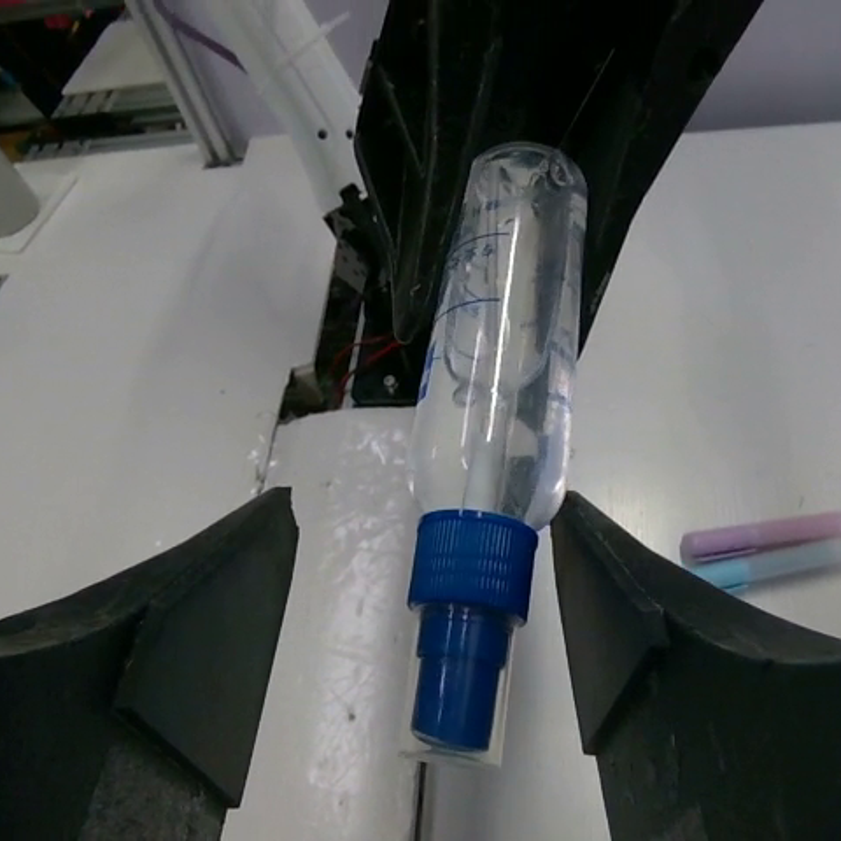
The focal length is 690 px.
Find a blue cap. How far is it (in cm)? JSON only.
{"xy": [473, 559], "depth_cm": 12.0}
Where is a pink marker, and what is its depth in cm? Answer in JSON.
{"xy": [726, 542], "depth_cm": 44.4}
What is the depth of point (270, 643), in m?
0.13
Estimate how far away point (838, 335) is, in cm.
54.2
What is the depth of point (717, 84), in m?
0.72
